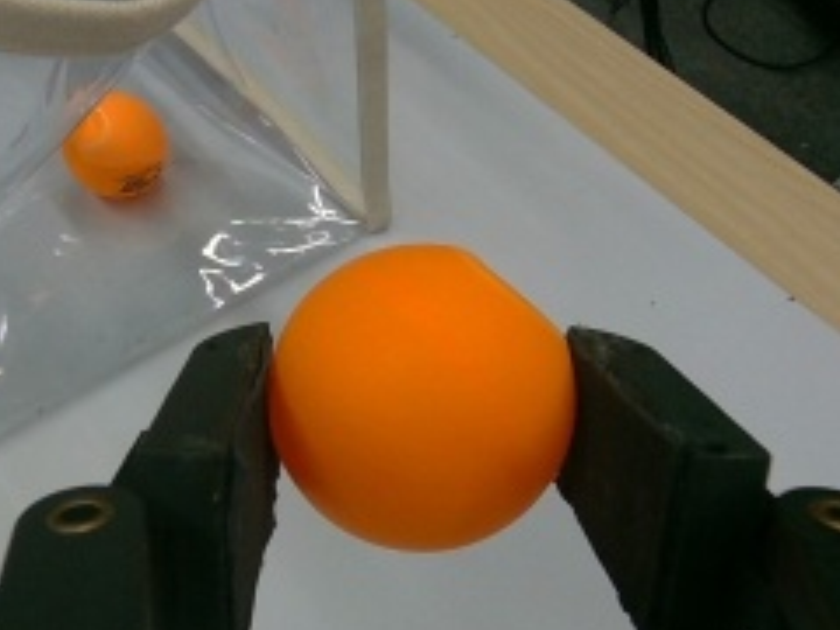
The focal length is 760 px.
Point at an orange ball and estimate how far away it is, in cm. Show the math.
Location: (117, 145)
Edge pixels: (87, 183), (156, 114)
Apparent size = √((156 - 87)² + (183 - 114)²) = 98 px
Physical size ≈ 3.7 cm
Distance from the camera = focal length × physical size / apparent size = 760 × 3.7 / 98 = 28.7 cm
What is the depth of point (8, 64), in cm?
34.5
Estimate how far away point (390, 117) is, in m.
0.345
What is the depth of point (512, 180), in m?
0.330
